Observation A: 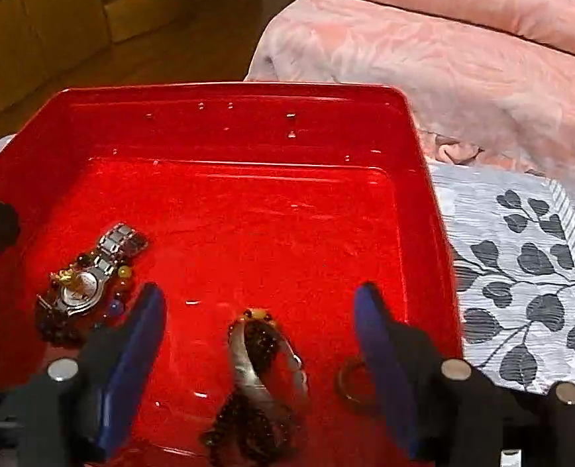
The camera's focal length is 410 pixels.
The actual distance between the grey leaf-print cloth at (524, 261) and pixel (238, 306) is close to 18 cm.
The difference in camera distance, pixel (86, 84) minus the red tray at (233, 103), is 111 cm.
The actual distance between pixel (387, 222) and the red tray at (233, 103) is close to 13 cm.
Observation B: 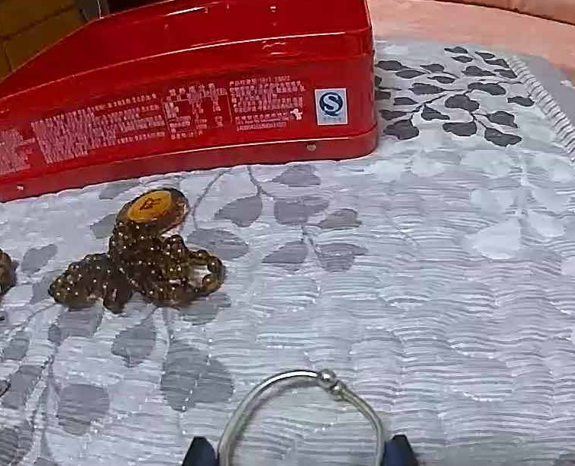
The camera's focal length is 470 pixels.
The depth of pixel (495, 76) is 33 cm.
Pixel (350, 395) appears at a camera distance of 13 cm.
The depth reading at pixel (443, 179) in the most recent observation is 22 cm.
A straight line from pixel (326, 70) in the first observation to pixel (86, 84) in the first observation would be 118 cm long.
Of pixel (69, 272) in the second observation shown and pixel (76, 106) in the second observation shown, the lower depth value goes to pixel (69, 272) in the second observation shown.
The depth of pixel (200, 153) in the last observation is 25 cm.
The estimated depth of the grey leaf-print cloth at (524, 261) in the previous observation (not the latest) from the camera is 23 cm.
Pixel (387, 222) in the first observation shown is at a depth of 26 cm.
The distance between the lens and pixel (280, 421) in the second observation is 13 cm.
